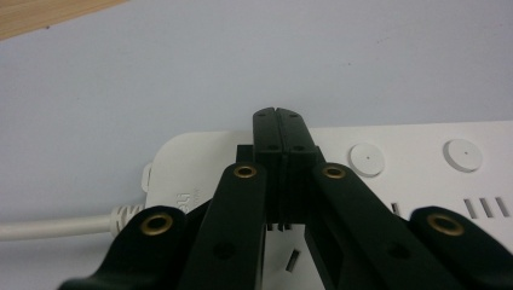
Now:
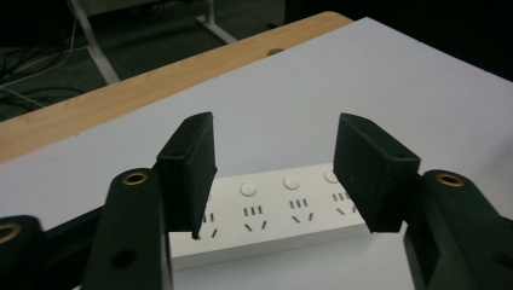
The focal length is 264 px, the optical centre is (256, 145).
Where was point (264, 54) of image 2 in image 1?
out of view
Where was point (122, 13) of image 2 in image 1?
out of view
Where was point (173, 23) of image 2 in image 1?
out of view
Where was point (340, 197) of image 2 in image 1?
out of view
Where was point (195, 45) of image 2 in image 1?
out of view
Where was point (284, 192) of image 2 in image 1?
[446, 175]
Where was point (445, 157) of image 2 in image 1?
out of view
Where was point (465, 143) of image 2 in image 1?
out of view
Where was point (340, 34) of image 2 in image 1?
out of view
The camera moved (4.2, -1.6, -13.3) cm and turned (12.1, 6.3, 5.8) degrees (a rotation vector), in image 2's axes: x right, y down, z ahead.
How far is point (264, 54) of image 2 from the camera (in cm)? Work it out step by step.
In image 1: out of view, so can't triangulate
Depth by eye: about 48.2 cm
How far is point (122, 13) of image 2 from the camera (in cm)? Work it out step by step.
In image 1: out of view, so can't triangulate
Depth by eye: about 191.4 cm
